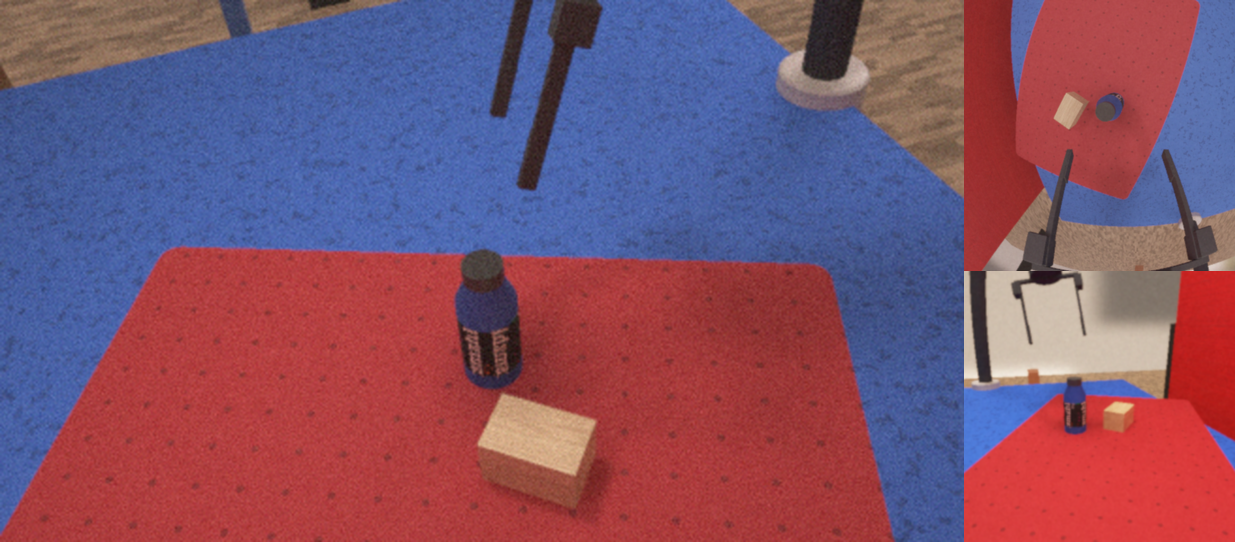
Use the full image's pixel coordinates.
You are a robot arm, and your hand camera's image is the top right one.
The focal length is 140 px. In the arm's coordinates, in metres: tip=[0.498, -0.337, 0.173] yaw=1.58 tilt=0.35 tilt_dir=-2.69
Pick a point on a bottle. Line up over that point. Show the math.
Bottle: pixel (1108, 108)
Where the gripper would land: (1126, 116)
Offset right in the image ≈ -0.023 m
Offset up in the image ≈ 0.035 m
Image right, in the arm's axes = (cos(yaw), sin(yaw)) = (cos(1.58), sin(1.58)) = (-0.009, 1.000)
Image up, in the arm's axes = (-sin(yaw), cos(yaw)) = (-1.000, -0.009)
Move = offset right · image right + offset up · image up = -0.023 · (-0.009, 1.000) + 0.035 · (-1.000, -0.009) = (-0.035, -0.023) m
Goal = tip + move = (0.498, -0.337) + (-0.035, -0.023) = (0.463, -0.360) m
Length of the move = √((-0.035)² + (-0.023)²) = 0.042 m
Lined up already (within 0.02 m)? 0.042 ≥ 0.02, so no
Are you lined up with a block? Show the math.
Block: pixel (1070, 109)
Where the gripper would land: (1126, 116)
Offset right in the image ≈ -0.116 m
Offset up in the image ≈ 0.019 m
Image right, in the arm's axes = (cos(yaw), sin(yaw)) = (cos(1.58), sin(1.58)) = (-0.009, 1.000)
Image up, in the arm's axes = (-sin(yaw), cos(yaw)) = (-1.000, -0.009)
Move = offset right · image right + offset up · image up = -0.116 · (-0.009, 1.000) + 0.019 · (-1.000, -0.009) = (-0.018, -0.116) m
Goal = tip + move = (0.498, -0.337) + (-0.018, -0.116) = (0.480, -0.453) m
Length of the move = √((-0.018)² + (-0.116)²) = 0.117 m
Lined up (within 0.02 m)? 0.117 ≥ 0.02, so no
